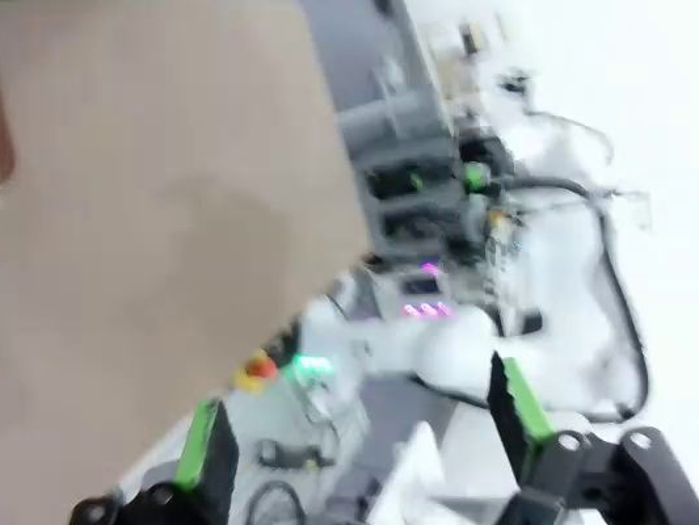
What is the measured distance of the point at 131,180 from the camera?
55.1cm

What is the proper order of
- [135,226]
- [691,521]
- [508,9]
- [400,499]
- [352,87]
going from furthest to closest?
[508,9] > [352,87] > [400,499] > [135,226] > [691,521]

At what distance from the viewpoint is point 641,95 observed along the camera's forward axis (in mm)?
3241

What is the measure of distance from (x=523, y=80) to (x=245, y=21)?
6.475 feet

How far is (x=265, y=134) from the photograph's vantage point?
0.798m

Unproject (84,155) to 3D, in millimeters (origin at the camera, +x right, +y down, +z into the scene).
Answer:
(-311, -126, 491)

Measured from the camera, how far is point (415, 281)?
9.903 feet

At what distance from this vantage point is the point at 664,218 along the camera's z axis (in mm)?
3546

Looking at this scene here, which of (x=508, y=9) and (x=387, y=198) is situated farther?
(x=508, y=9)

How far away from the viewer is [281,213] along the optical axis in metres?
0.816

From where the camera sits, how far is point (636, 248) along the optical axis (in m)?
3.786

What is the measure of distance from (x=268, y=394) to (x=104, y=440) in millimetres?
459

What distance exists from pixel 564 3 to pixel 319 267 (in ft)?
11.938

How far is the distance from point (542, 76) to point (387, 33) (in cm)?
139.1

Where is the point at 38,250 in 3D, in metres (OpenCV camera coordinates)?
(-0.330, -0.013, 0.431)

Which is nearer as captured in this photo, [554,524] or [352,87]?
[554,524]

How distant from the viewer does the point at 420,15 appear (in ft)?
12.619

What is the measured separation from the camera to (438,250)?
107.99 inches

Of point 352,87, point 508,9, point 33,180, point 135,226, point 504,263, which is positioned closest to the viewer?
point 33,180

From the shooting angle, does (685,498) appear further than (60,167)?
No

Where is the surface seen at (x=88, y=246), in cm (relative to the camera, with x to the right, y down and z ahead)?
(-29.8, -1.9, 48.8)

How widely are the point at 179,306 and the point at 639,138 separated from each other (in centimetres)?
401.7

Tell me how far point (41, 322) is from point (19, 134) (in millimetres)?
205
